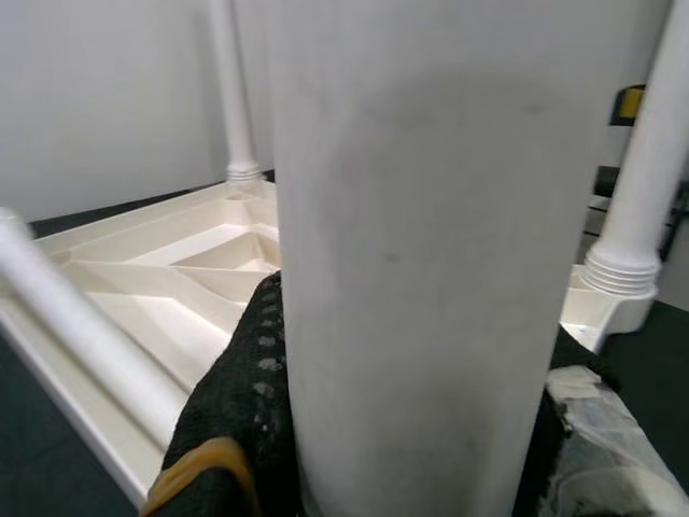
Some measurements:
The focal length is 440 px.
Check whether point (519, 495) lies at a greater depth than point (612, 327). No.
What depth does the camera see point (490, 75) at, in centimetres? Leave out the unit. 4.9
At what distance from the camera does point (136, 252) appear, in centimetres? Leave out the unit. 43.6
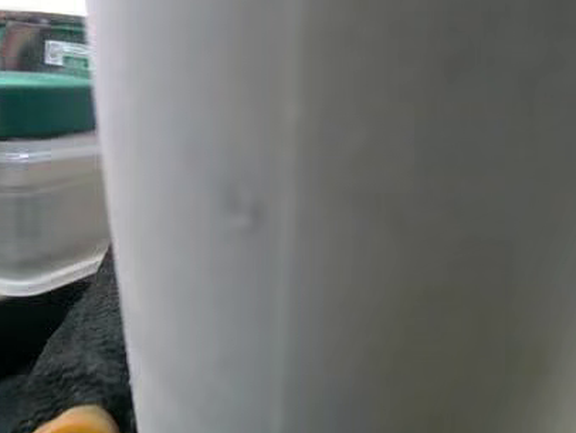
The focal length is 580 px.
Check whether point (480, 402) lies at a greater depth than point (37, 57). No.
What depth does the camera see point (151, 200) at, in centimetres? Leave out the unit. 5.5
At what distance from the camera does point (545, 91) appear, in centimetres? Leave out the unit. 4.5
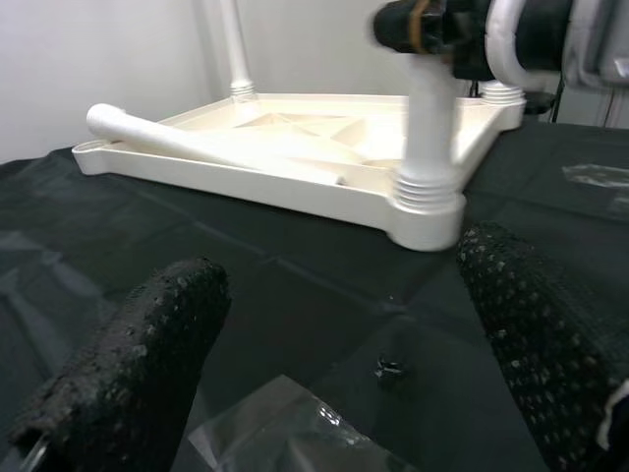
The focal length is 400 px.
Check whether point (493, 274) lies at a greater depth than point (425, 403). No.
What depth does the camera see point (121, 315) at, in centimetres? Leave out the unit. 7.1
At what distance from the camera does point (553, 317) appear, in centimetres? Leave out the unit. 6.6
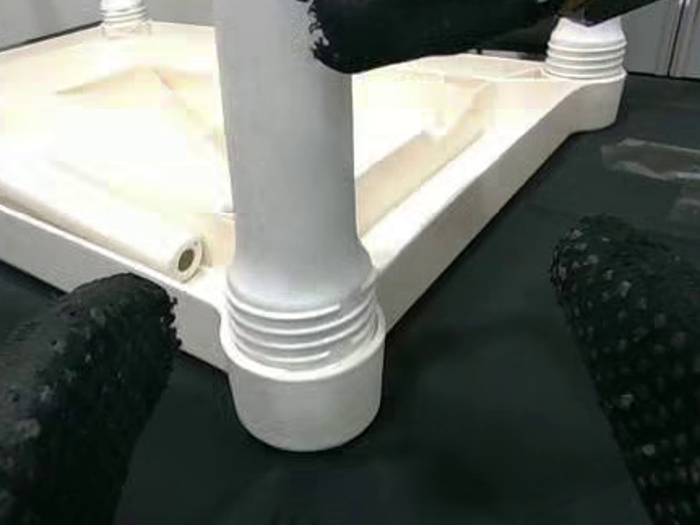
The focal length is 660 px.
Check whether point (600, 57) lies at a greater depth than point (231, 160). Yes.
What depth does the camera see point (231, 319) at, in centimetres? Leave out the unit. 21.0
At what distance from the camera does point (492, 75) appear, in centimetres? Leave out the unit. 49.8
